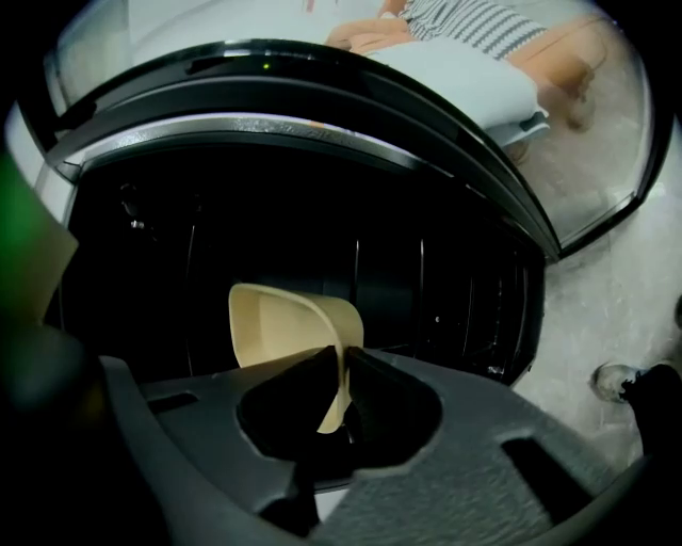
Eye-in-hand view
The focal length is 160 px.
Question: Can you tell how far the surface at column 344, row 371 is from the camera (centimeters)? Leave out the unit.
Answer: 10.0

